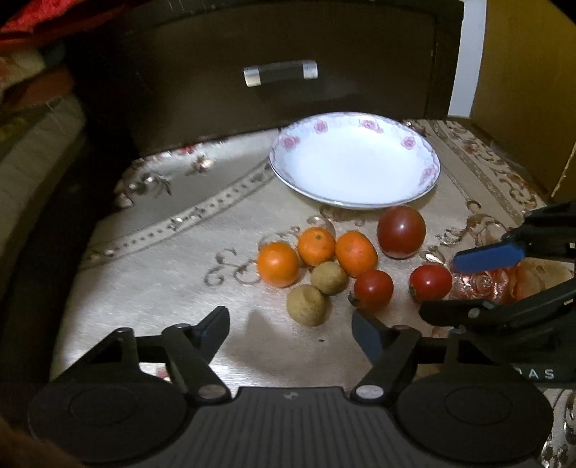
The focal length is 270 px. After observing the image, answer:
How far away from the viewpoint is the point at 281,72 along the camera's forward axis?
26.9 centimetres

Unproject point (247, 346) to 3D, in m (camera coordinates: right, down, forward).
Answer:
(-0.029, 0.067, 0.174)

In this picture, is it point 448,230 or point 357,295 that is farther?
point 448,230

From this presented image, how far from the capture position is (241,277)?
0.692ft

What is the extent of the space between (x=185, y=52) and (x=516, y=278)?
427 mm

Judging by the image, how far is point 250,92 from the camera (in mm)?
299

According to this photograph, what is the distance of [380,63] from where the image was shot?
28.0cm

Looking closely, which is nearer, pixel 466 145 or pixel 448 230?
pixel 448 230

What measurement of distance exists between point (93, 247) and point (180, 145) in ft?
0.613

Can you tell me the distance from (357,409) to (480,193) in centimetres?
30.0

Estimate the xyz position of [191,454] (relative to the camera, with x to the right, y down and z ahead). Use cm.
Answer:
(-1.8, 3.9, 3.7)

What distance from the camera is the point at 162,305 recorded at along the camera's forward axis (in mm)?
197

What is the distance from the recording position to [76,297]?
0.202 metres

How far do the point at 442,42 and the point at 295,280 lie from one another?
38.2 centimetres

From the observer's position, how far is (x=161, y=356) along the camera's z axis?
0.264 ft

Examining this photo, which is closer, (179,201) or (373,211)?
(373,211)

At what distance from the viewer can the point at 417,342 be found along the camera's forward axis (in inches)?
3.40
